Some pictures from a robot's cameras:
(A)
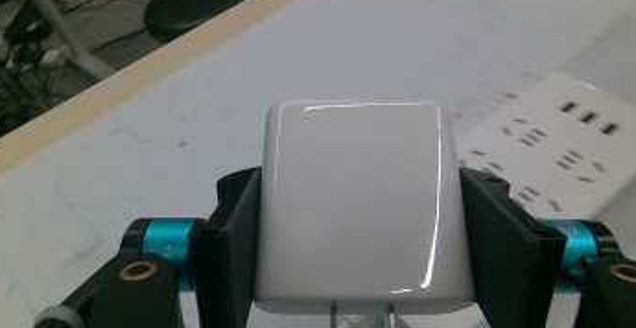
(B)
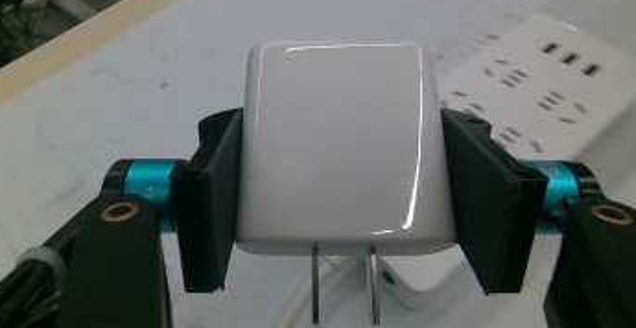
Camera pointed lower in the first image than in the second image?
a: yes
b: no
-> b
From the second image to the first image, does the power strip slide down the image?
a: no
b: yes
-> b
